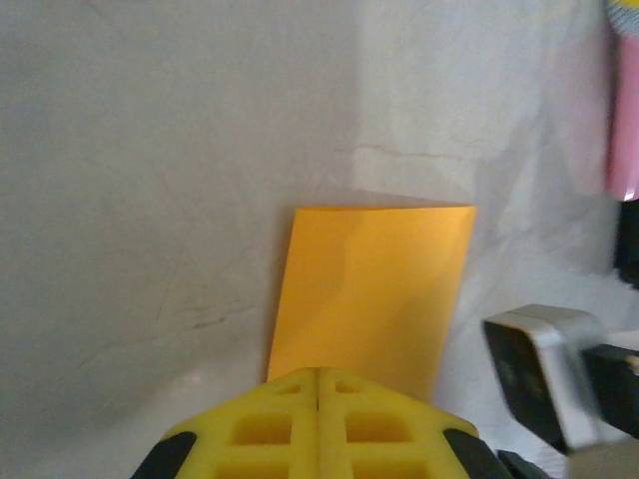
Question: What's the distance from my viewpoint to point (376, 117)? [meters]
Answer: 0.110 m

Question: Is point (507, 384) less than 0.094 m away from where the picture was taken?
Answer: no

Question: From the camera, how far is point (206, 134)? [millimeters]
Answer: 80 mm

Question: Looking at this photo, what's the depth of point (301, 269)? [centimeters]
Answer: 10.7 cm

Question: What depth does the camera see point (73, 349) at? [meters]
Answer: 0.074 m

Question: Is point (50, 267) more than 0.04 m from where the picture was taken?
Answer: yes

